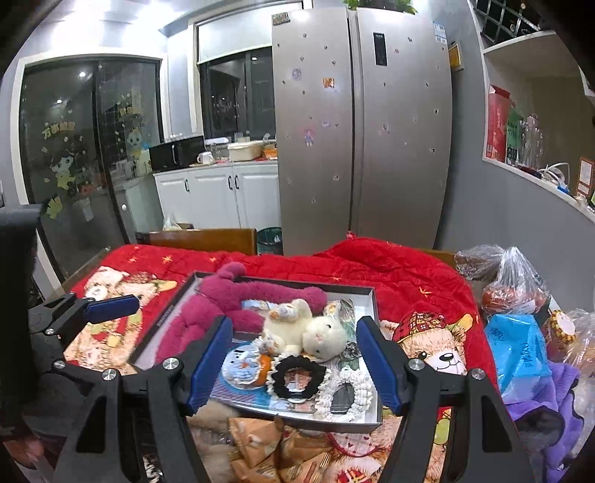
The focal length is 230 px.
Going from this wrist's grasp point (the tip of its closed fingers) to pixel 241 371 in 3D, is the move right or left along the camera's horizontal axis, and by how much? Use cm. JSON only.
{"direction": "left", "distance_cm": 5.7}

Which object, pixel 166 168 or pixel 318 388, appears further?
pixel 166 168

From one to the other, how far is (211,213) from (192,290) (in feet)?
5.351

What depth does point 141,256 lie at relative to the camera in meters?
0.521

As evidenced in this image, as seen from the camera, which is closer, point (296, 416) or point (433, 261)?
point (296, 416)

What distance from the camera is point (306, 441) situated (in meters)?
0.157

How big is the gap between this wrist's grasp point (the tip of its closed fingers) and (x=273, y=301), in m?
0.175

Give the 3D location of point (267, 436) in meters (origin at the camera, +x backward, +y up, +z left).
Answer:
(-0.157, -0.161, 0.023)

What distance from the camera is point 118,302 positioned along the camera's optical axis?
0.509 feet

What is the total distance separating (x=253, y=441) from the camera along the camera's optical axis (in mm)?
152

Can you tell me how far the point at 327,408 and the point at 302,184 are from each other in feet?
3.603

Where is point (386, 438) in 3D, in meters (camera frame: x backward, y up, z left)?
(-0.173, -0.197, -0.101)

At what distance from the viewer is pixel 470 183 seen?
0.773m

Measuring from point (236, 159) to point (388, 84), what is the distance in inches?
49.77

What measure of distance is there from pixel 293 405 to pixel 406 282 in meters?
0.286

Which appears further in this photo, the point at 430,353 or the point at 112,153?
the point at 112,153

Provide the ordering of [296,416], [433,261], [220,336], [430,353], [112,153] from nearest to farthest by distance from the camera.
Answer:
[220,336] < [296,416] < [430,353] < [433,261] < [112,153]

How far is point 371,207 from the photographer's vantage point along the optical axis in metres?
1.129

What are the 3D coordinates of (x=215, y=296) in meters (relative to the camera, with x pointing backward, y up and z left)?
(-0.287, -0.052, 0.103)

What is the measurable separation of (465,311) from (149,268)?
2.178ft

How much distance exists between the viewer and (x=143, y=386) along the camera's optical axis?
0.200 feet

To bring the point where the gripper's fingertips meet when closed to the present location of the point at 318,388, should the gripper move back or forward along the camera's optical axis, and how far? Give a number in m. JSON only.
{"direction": "forward", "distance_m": 0.085}

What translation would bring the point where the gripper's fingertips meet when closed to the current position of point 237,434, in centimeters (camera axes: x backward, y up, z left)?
(-3.0, -12.8, 5.3)

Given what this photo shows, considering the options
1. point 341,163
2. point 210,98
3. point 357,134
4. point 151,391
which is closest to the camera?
point 151,391

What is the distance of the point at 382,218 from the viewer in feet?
3.752

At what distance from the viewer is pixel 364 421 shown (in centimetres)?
18.7

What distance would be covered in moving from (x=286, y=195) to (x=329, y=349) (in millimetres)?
1062
